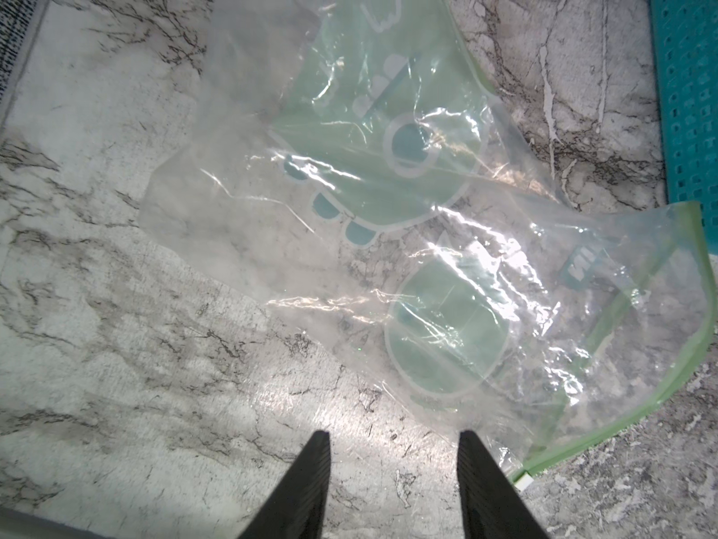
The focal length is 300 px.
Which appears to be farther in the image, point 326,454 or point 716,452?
point 716,452

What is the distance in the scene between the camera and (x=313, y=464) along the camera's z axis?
7.8cm

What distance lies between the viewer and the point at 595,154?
0.768 ft

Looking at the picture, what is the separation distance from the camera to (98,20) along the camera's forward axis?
0.230 meters

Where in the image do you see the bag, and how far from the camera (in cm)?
(415,233), 23.6 cm

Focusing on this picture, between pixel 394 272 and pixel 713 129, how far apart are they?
0.254m

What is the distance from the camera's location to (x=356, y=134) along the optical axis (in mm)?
233

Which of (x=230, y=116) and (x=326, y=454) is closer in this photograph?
(x=326, y=454)

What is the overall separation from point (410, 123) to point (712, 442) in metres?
0.381

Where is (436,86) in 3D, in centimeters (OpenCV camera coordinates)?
(6.2, -13.4, 23.2)

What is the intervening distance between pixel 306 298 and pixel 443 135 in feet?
0.525

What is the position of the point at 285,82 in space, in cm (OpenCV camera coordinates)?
(-5.3, -12.9, 23.1)

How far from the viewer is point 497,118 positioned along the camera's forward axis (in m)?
0.233

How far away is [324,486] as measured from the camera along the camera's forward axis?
0.087 metres

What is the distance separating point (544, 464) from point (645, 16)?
351 millimetres

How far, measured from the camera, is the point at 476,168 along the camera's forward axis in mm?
234

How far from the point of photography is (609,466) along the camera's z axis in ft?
0.792
